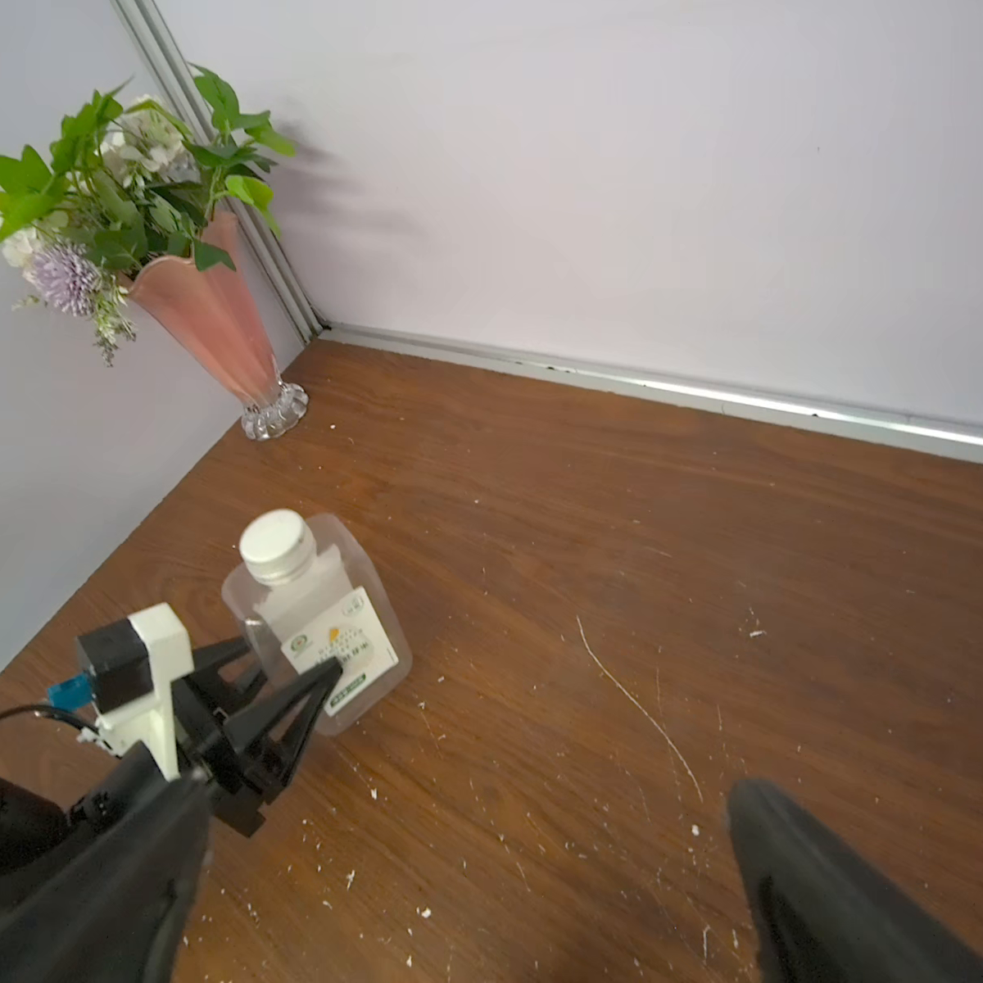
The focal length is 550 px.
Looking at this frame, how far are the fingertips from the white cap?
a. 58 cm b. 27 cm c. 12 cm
b.
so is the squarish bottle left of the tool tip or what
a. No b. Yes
b.
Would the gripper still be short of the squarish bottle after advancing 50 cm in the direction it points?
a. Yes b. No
b.
